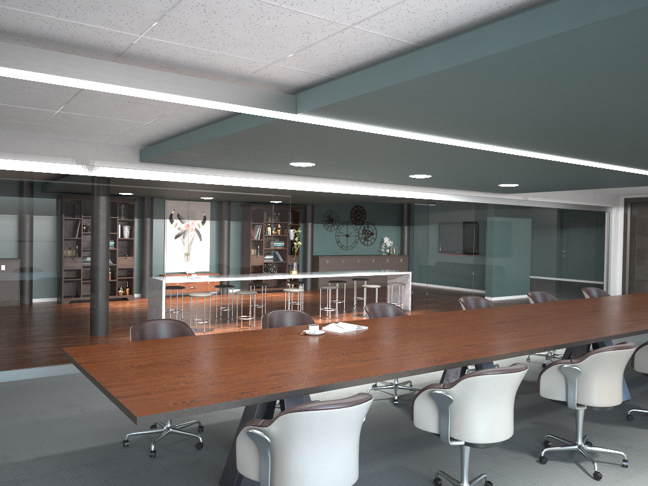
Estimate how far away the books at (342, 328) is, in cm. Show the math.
Edges: (322, 327), (368, 327)
Physical size ≈ 31.6 cm
Size in pixels = 368 − 322 = 46 px
Focal length ≈ 560 px
Depth = focal length × physical size / size in pixels = 560 × 31.6 / 46 = 384.7 cm
